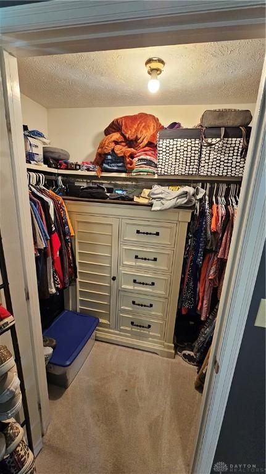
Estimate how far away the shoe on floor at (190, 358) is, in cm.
205.9
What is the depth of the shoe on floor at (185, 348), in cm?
216.4
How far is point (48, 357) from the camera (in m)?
1.591
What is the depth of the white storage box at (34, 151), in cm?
173.5
